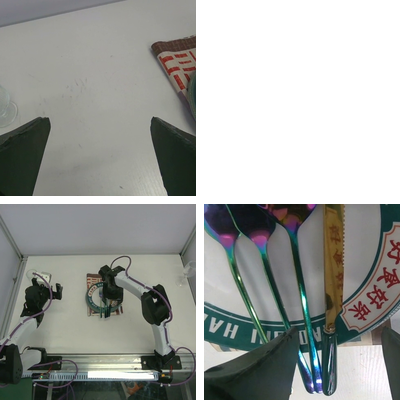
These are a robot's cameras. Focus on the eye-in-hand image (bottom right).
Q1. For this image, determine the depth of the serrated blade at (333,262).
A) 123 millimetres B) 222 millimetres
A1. A) 123 millimetres

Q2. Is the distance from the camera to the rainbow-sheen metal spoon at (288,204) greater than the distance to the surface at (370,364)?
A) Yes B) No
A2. B) No

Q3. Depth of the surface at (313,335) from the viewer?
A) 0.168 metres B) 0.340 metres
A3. A) 0.168 metres

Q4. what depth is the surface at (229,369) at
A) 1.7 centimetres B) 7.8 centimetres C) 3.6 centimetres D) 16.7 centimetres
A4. B) 7.8 centimetres

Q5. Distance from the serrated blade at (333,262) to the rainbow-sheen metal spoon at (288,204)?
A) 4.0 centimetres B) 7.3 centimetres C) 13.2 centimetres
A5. A) 4.0 centimetres

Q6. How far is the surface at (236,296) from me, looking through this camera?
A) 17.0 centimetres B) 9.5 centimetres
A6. A) 17.0 centimetres

